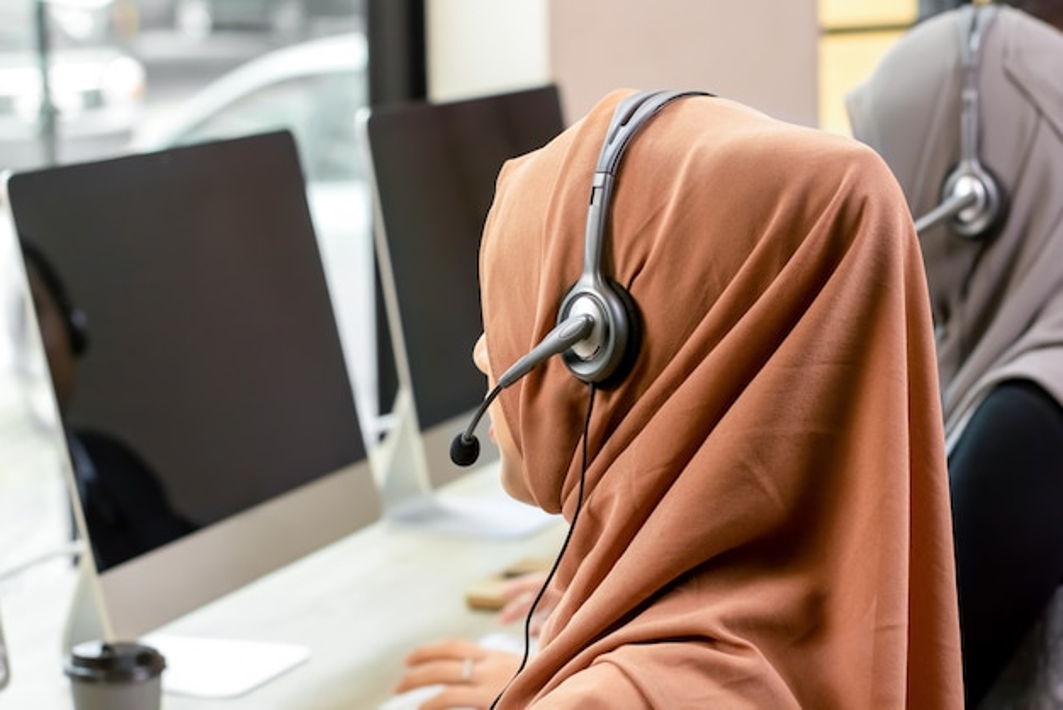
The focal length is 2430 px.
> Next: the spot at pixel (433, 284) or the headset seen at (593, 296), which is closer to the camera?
The headset seen at (593, 296)
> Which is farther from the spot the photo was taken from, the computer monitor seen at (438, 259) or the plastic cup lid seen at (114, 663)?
The computer monitor
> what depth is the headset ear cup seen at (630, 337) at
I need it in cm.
170.0 centimetres
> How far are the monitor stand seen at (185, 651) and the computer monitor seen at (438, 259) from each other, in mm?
537 millimetres
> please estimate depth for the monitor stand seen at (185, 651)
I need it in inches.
87.6 inches
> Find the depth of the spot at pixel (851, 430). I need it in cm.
166.9 centimetres
